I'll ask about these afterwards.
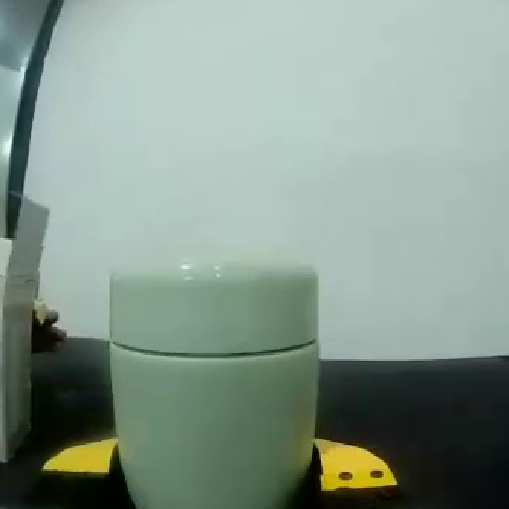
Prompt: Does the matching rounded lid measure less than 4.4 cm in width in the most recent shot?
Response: yes

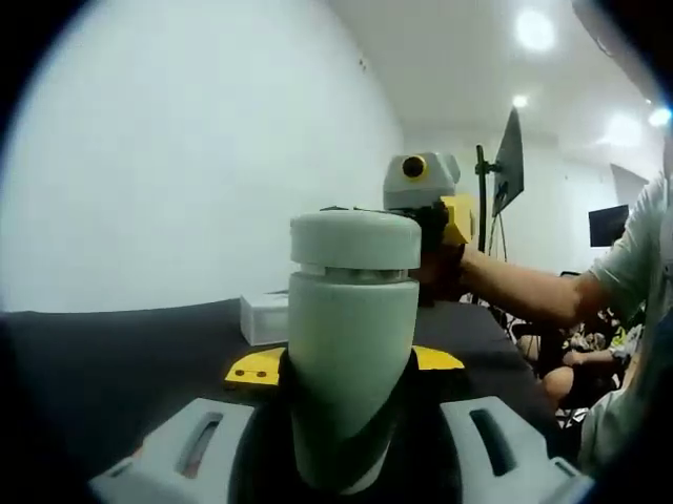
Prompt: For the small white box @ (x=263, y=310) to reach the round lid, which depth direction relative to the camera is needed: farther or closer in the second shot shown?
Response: closer

